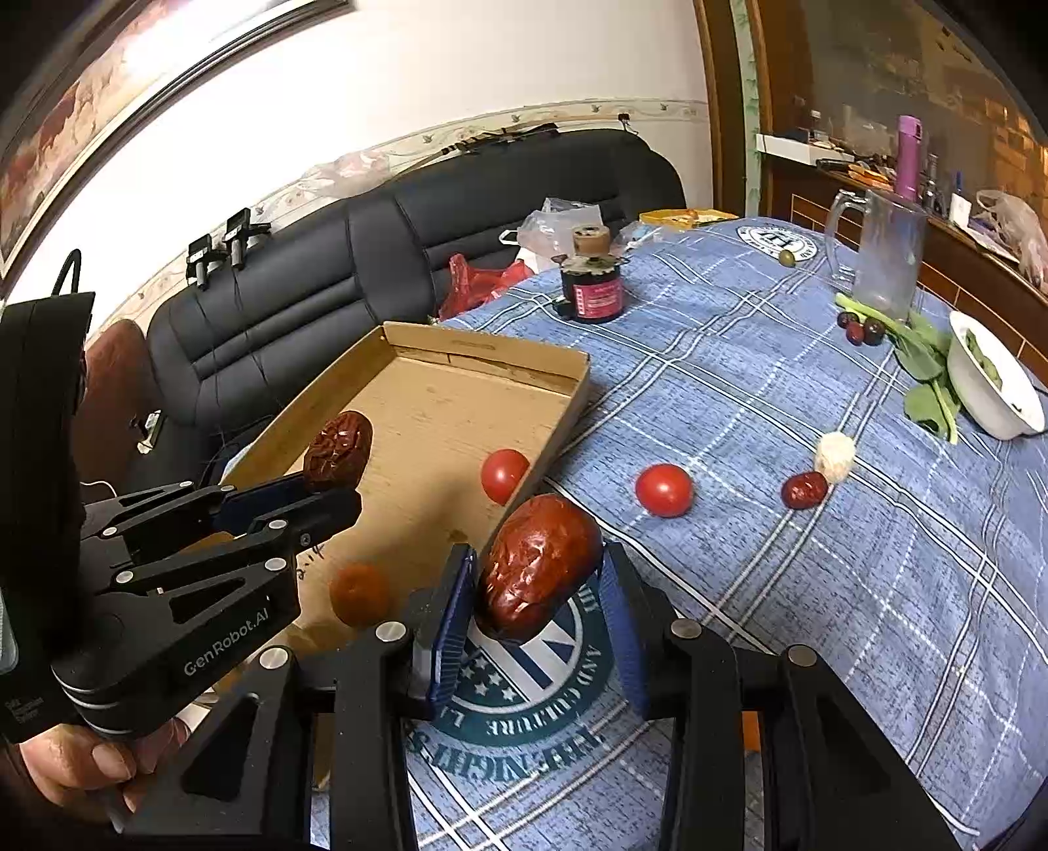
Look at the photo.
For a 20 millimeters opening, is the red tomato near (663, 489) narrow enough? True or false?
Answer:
false
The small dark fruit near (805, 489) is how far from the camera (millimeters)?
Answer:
about 195 millimeters
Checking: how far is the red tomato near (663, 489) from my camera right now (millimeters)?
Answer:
about 209 millimeters
